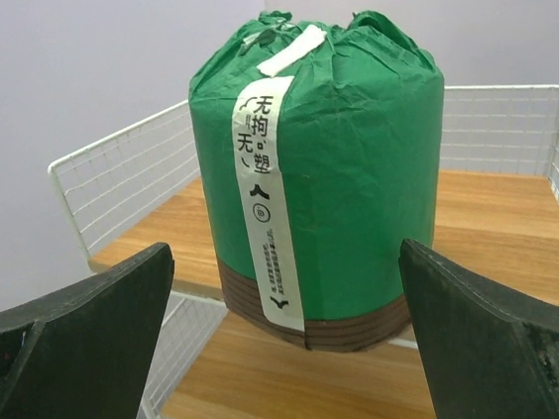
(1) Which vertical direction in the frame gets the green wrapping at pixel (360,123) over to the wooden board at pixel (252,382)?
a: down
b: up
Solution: a: down
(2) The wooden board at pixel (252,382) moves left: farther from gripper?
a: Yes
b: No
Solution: a: Yes
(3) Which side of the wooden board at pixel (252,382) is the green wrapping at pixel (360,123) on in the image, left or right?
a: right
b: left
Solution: a: right
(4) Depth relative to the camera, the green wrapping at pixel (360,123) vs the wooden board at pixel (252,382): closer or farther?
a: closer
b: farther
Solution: a: closer
